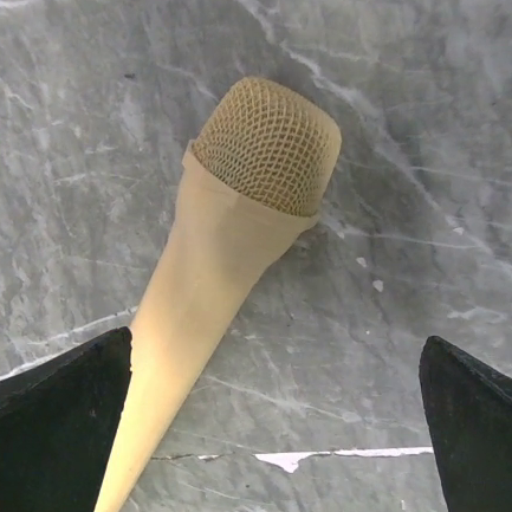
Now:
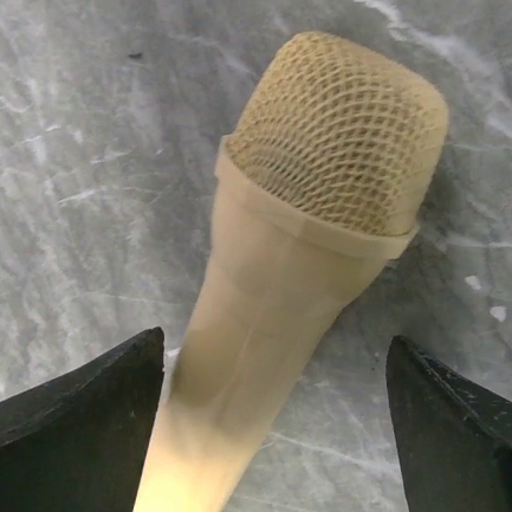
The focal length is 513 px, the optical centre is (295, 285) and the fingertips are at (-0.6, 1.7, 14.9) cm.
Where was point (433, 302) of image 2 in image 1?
[333, 275]
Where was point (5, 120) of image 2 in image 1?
[17, 112]
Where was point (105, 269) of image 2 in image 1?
[87, 237]
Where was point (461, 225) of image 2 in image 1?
[355, 220]
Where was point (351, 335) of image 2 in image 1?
[274, 298]
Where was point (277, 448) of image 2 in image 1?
[212, 390]
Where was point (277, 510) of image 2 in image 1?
[208, 442]
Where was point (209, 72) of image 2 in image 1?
[184, 94]
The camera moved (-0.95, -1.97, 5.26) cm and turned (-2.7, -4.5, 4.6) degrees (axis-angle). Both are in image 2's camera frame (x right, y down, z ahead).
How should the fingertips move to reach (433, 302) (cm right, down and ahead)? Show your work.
Same point in image 1: (333, 275)
Lens distortion: small
Corrected for the turn = (333, 275) rotated by (2.7, 4.5, -4.6) degrees = (372, 246)
Disparity in x = 372 - 433 = -61 px
Pixels from centre = 372 - 295 = 77 px
Depth = (focal length * move right - pixels from centre * move ahead) / disparity = (513 * (-0.95) - 77 * 5.26) / (-61) = (-487.35 - 405.02) / (-61) = -892.37 / (-61) = 14.6 cm
Right of the camera = (x - centre x) * depth / focal length = (433 - 295) * 14.6 / 513 = 3.9 cm
Down from the camera = (y - centre y) * depth / focal length = (302 - 285) * 14.6 / 513 = 0.5 cm
From the fingertips = (right, down, depth) - fingertips = (3.9, 0.5, 14.6) - (-0.6, 1.7, 14.9) = (4.5, -1.2, -0.3) cm
Would closing now pinch that exact spot? maybe
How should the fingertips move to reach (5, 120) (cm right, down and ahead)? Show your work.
Same point in image 1: (17, 112)
Lens distortion: small
Corrected for the turn = (17, 112) rotated by (2.7, 4.5, -4.6) degrees = (50, 113)
Disparity in x = 50 - 5 = 45 px
Pixels from centre = 50 - 295 = -245 px
Depth = (focal length * move right - pixels from centre * move ahead) / disparity = (513 * (-0.95) - (-245) * 5.26) / 45 = (-487.35 - (-1288.7)) / 45 = 801.35 / 45 = 17.8 cm
Right of the camera: about -10.2 cm
Down from the camera: about -5.8 cm
From the fingertips = (right, down, depth) - fingertips = (-10.2, -5.8, 17.8) - (-0.6, 1.7, 14.9) = (-9.6, -7.5, 2.9) cm
Would closing now pinch that exact spot? no
